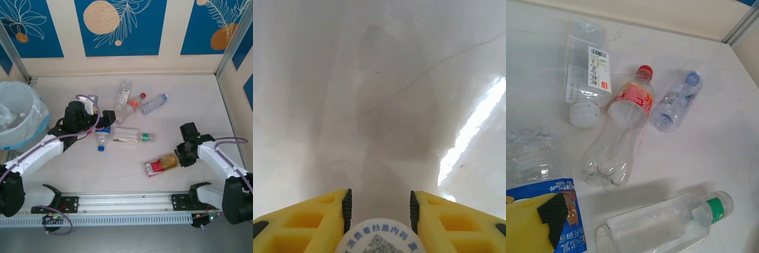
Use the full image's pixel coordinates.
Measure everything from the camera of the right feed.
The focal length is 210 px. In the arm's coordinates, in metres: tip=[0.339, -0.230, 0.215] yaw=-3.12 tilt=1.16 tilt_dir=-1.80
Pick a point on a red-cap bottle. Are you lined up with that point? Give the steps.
Red-cap bottle: at (618, 137)
Spot straight below the gripper: (585, 246)
Error right in the image ≈ 0.010 m
Error up in the image ≈ 0.122 m
Image right, in the arm's axes = (cos(yaw), sin(yaw)) = (cos(-3.12), sin(-3.12)) = (-1.000, -0.022)
Image up, in the arm's axes = (-sin(yaw), cos(yaw)) = (0.022, -1.000)
Move = error right × image right + error up × image up = 0.010 × (-1.000, -0.022) + 0.122 × (0.022, -1.000) = (-0.007, -0.122) m
Target = tip + move = (0.339, -0.230) + (-0.007, -0.122) = (0.332, -0.352) m
Distance to move = √((-0.007)² + (-0.122)²) = 0.122 m
Lined up (within 0.02 m)? 0.122 ≥ 0.02, so no
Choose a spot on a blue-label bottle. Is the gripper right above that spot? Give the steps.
Blue-label bottle: at (536, 179)
Spot straight below the gripper: (585, 246)
Error right in the image ≈ -0.064 m
Error up in the image ≈ 0.055 m
Image right, in the arm's axes = (cos(yaw), sin(yaw)) = (cos(-3.12), sin(-3.12)) = (-1.000, -0.022)
Image up, in the arm's axes = (-sin(yaw), cos(yaw)) = (0.022, -1.000)
Move = error right × image right + error up × image up = -0.064 × (-1.000, -0.022) + 0.055 × (0.022, -1.000) = (0.065, -0.054) m
Target = tip + move = (0.339, -0.230) + (0.065, -0.054) = (0.404, -0.284) m
Distance to move = √(0.065² + (-0.054)²) = 0.085 m
Lined up (within 0.02 m)? 0.085 ≥ 0.02, so no
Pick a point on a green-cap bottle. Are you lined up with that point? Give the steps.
Green-cap bottle: at (662, 224)
Spot straight below the gripper: (585, 246)
Error right in the image ≈ 0.078 m
Error up in the image ≈ 0.025 m
Image right, in the arm's axes = (cos(yaw), sin(yaw)) = (cos(-3.12), sin(-3.12)) = (-1.000, -0.022)
Image up, in the arm's axes = (-sin(yaw), cos(yaw)) = (0.022, -1.000)
Move = error right × image right + error up × image up = 0.078 × (-1.000, -0.022) + 0.025 × (0.022, -1.000) = (-0.077, -0.027) m
Target = tip + move = (0.339, -0.230) + (-0.077, -0.027) = (0.262, -0.257) m
Distance to move = √((-0.077)² + (-0.027)²) = 0.082 m
Lined up (within 0.02 m)? 0.082 ≥ 0.02, so no
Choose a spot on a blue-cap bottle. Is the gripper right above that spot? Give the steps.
Blue-cap bottle: at (675, 103)
Spot straight below the gripper: (585, 246)
Error right in the image ≈ 0.100 m
Error up in the image ≈ 0.222 m
Image right, in the arm's axes = (cos(yaw), sin(yaw)) = (cos(-3.12), sin(-3.12)) = (-1.000, -0.022)
Image up, in the arm's axes = (-sin(yaw), cos(yaw)) = (0.022, -1.000)
Move = error right × image right + error up × image up = 0.100 × (-1.000, -0.022) + 0.222 × (0.022, -1.000) = (-0.095, -0.224) m
Target = tip + move = (0.339, -0.230) + (-0.095, -0.224) = (0.244, -0.454) m
Distance to move = √((-0.095)² + (-0.224)²) = 0.243 m
Lined up (within 0.02 m)? 0.243 ≥ 0.02, so no
